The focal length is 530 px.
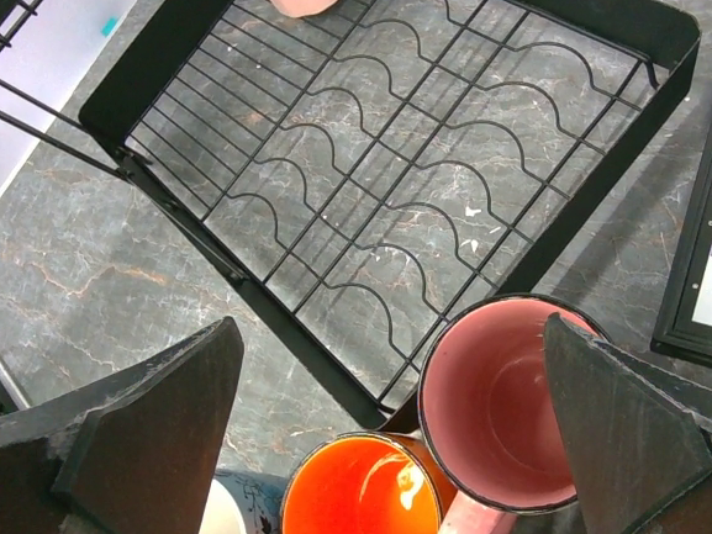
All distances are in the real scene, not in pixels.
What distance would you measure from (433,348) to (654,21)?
234mm

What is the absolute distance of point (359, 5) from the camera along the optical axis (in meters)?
0.444

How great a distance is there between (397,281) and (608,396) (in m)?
0.281

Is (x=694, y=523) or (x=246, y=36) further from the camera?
(x=246, y=36)

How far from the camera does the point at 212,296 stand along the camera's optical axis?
17.78 inches

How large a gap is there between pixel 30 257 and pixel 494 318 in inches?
20.71

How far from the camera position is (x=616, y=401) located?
0.096 meters

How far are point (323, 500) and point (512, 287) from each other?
154 mm

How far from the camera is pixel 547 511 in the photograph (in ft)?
0.637

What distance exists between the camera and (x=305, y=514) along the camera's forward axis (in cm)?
28.2

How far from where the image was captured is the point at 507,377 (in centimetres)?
31.5

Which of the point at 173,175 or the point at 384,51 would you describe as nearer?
the point at 384,51

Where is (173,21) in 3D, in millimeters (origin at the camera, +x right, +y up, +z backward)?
(-164, 222, -494)

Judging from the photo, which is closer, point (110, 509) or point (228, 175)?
point (110, 509)

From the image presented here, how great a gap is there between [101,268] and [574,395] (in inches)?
19.61

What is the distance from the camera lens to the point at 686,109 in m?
0.324

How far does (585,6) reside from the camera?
0.328 meters

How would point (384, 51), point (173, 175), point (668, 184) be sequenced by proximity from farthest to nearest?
point (173, 175) > point (384, 51) > point (668, 184)

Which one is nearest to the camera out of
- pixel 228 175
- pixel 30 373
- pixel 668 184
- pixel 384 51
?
pixel 668 184

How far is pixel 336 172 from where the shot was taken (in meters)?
0.405

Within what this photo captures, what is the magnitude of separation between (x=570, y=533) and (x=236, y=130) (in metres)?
0.388

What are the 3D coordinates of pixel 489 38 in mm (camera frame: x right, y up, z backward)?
(96, 164, -377)

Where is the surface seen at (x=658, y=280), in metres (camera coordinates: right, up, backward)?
(0.180, -0.008, -0.304)
